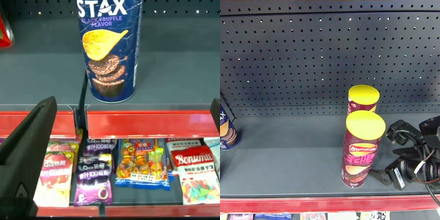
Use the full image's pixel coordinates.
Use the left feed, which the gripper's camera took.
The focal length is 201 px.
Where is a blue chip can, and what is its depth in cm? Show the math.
Position in the image: (108, 49)
Opposite edges: (83, 51), (138, 51)
Apparent span = 138 − 83 = 55 px
Physical span ≈ 6.5 cm
Distance from the camera = focal length × physical span / apparent span = 201 × 6.5 / 55 = 23.8 cm
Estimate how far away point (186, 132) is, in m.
0.28
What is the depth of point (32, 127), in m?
0.10
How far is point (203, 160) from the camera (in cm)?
62.4
